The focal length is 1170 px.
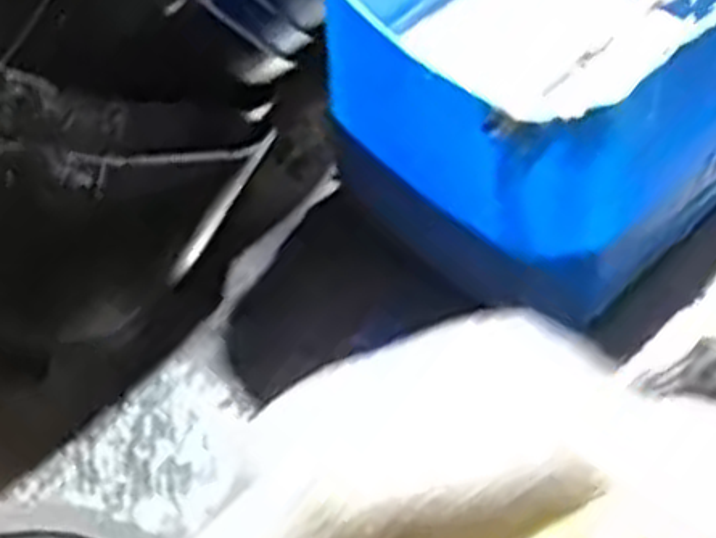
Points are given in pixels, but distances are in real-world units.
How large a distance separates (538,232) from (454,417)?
0.539ft

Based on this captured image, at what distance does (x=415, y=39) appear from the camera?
535mm

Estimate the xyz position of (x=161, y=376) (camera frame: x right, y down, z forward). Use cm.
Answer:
(-7.7, 4.2, 45.9)

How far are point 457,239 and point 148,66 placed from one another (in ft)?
0.43

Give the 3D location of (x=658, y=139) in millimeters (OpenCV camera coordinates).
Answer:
(104, -45, 401)

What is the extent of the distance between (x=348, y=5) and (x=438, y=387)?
0.640 feet

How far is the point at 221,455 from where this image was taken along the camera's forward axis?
0.44 meters

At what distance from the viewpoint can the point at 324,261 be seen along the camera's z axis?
1.598 feet

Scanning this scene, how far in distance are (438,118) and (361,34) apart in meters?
0.04

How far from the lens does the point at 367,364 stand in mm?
251

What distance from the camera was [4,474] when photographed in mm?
452

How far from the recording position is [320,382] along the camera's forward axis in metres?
0.25

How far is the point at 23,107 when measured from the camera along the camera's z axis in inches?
15.45

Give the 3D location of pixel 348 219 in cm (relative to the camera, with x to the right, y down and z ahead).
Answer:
(-0.4, -2.1, 50.0)

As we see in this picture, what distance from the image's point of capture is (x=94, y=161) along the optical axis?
0.39 m

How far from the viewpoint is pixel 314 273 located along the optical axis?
0.48 metres
